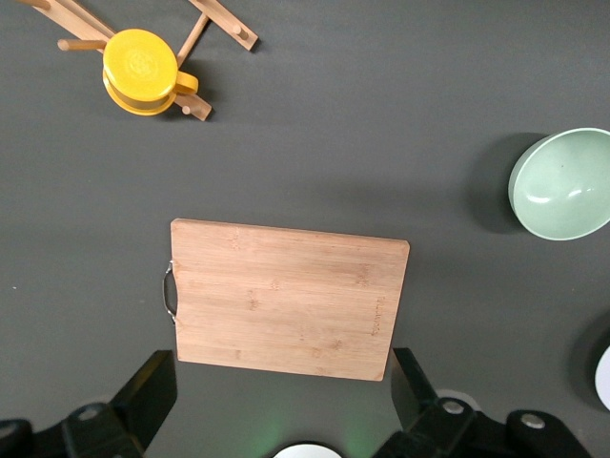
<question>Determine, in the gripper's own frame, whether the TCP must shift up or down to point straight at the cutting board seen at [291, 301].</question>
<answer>down</answer>
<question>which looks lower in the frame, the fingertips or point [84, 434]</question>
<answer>point [84, 434]</answer>
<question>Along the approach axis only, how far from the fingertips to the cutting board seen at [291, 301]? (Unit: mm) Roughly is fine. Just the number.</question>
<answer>373</answer>
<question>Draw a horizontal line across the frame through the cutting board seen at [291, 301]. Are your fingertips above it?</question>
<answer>no</answer>
